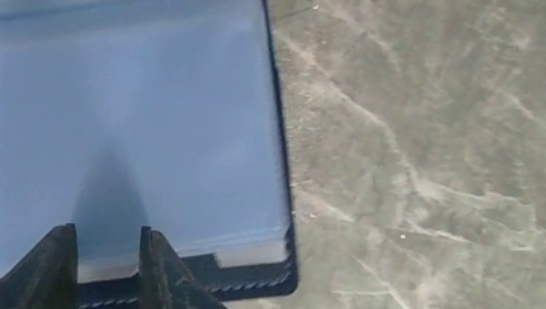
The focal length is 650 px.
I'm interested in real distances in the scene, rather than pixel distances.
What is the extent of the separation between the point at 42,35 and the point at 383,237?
0.118 metres

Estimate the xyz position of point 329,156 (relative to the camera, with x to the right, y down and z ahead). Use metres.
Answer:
(0.015, 0.001, 0.195)

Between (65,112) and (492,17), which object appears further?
(492,17)

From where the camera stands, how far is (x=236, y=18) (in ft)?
0.525

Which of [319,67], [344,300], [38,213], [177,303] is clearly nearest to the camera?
[177,303]

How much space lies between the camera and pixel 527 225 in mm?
219

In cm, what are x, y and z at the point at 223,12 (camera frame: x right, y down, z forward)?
(-1.2, -3.4, 16.0)

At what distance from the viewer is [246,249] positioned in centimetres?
16.0

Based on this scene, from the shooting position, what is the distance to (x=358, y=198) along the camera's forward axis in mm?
202

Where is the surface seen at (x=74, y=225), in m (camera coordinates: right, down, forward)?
(-0.044, 0.016, 0.140)

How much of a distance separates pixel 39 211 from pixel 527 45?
0.140 meters

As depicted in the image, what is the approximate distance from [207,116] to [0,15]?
0.184 feet

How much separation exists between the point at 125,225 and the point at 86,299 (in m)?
0.021

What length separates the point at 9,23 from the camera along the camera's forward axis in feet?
0.486

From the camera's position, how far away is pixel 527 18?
7.65 inches

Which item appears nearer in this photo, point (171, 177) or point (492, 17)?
point (171, 177)

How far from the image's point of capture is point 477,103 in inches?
7.87

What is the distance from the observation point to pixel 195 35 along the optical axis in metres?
0.157

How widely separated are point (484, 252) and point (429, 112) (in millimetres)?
52

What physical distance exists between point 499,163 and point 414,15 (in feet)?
0.176

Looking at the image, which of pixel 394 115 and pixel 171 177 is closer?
pixel 171 177

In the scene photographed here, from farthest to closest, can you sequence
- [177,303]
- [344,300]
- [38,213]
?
[344,300], [38,213], [177,303]

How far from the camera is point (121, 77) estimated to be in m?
0.152
